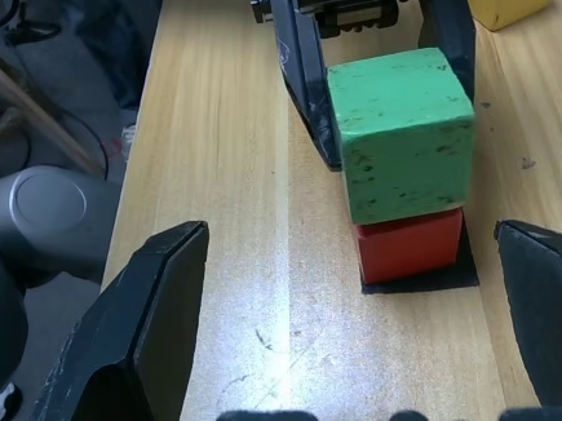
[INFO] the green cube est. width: 4 centimetres
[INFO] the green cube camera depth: 14 centimetres
